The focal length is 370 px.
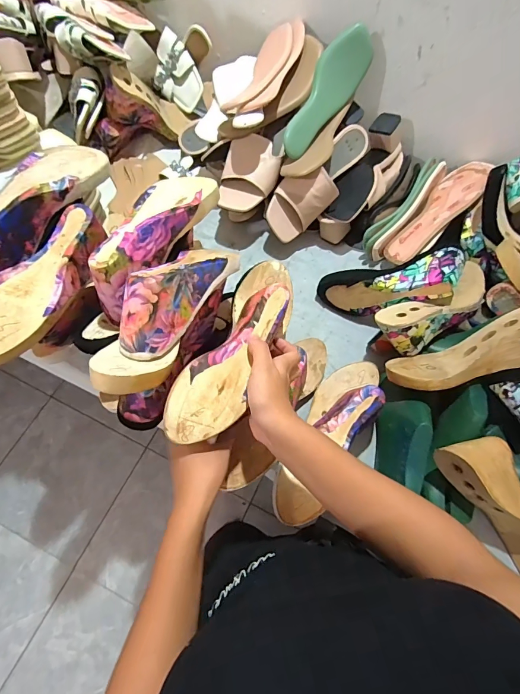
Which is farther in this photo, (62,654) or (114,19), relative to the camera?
(62,654)

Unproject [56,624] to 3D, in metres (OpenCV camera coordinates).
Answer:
(-0.598, 0.812, 1.088)

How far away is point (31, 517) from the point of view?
120.5 centimetres

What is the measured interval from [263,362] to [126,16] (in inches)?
31.24

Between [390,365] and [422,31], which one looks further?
[422,31]

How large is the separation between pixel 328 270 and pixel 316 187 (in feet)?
0.51

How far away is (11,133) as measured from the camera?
530 millimetres

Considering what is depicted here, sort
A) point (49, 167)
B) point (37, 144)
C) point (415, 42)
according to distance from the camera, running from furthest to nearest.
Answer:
point (415, 42)
point (37, 144)
point (49, 167)

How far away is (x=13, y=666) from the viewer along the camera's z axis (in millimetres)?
1063

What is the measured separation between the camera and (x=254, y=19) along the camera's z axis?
710mm

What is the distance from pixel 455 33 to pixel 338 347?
538 millimetres

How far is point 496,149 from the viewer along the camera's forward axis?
2.503 feet

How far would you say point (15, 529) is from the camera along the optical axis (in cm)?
117.9

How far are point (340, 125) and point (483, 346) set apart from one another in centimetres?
47.3

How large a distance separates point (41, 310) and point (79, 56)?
0.55 meters

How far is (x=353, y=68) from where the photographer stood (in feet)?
2.09

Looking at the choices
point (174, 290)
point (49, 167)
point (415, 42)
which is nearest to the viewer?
point (174, 290)

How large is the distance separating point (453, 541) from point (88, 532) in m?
1.21

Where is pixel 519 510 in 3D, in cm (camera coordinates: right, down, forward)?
(33.0, 20.9, 47.3)

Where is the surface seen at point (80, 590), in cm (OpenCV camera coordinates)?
(-54.7, 74.1, 113.0)

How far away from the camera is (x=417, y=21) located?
0.61 m

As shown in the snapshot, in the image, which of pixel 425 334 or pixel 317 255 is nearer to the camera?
pixel 425 334

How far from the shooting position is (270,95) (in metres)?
0.61
